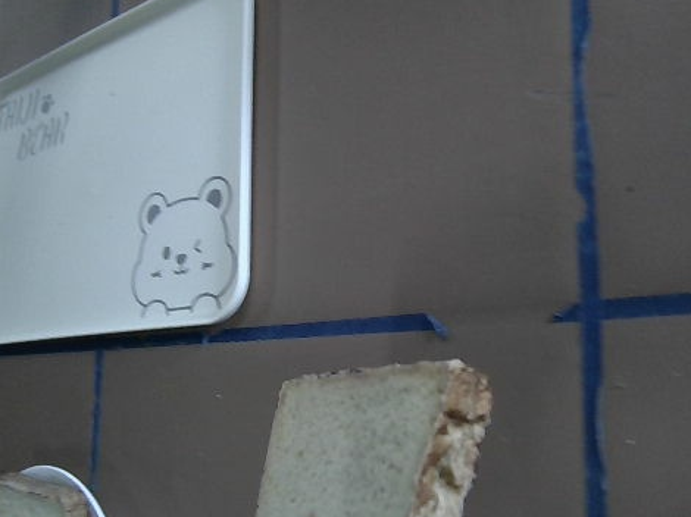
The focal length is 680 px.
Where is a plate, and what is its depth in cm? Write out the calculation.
Location: (111, 197)
Edge pixels: (105, 333), (110, 21)
Span in the image = √((110 − 105)² + (333 − 21)²) = 312 px
Physical span ≈ 27.2 cm
Distance = focal length × physical span ÷ span in the image = 680 × 27.2 ÷ 312 = 59.3 cm
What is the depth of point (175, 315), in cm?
50.9
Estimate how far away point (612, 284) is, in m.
0.332
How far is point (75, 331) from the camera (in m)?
0.577
